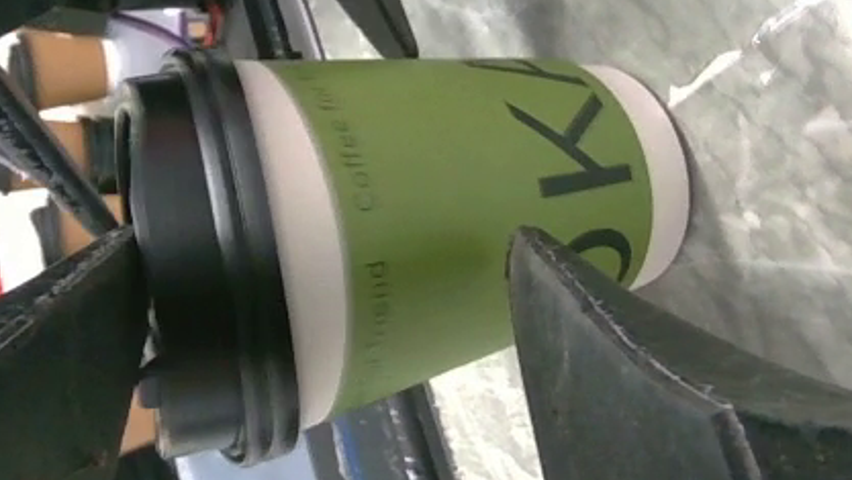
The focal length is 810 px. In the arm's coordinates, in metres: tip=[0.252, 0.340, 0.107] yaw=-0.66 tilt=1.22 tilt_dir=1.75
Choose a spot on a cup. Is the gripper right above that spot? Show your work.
Cup: pixel (327, 209)
Where the gripper would land: (546, 209)
Error right in the picture ≈ 0.005 m (measured parallel to the ground, though from here the point appears left of the landing spot)
Error up in the picture ≈ 0.008 m
Picture right, in the arm's axes = (cos(yaw), sin(yaw)) = (cos(-0.66), sin(-0.66)) = (0.790, -0.613)
Picture up, in the arm's axes = (-sin(yaw), cos(yaw)) = (0.613, 0.790)
Move = error right * picture right + error up * picture up = 0.005 * (0.790, -0.613) + 0.008 * (0.613, 0.790) = (0.009, 0.003) m
New position = tip + move = (0.252, 0.340) + (0.009, 0.003) = (0.261, 0.343) m
Length of the move = sqrt(0.009^2 + 0.003^2) = 0.009 m
Lined up (within 0.02 m)? 0.009 < 0.02, so yes
